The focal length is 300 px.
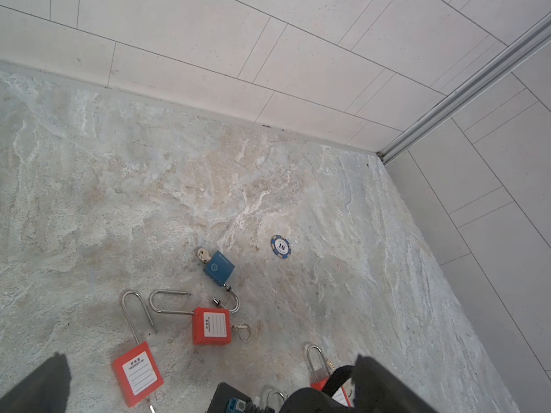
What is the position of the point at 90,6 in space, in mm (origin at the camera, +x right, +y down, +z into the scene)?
(-277, -283, 396)

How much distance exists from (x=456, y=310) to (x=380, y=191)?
28.8 cm

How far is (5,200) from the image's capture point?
301 mm

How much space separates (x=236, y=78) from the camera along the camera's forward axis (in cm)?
59.8

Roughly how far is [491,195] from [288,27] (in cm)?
59.6

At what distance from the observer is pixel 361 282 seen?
616mm

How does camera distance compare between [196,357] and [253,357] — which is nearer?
[196,357]

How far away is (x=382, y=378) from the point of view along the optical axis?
0.091 m

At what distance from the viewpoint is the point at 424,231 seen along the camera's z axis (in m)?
0.918

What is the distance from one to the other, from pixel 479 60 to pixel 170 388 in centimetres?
88.6

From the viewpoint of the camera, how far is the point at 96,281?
1.067ft

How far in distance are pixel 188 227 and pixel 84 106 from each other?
254 mm

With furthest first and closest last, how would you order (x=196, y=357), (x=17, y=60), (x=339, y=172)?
(x=339, y=172)
(x=17, y=60)
(x=196, y=357)

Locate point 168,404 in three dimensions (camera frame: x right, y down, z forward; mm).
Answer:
(-118, 203, 316)

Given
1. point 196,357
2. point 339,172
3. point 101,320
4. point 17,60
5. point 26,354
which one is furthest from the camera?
point 339,172

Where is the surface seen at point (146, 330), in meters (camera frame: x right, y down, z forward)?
(-0.155, 0.138, 0.337)

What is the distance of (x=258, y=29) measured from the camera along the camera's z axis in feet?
1.752

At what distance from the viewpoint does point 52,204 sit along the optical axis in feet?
1.092

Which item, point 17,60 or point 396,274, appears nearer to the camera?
point 17,60

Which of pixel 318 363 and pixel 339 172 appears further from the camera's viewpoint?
pixel 339 172

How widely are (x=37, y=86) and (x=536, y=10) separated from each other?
939mm

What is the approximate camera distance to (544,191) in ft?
2.473

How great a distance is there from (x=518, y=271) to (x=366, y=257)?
0.346 metres
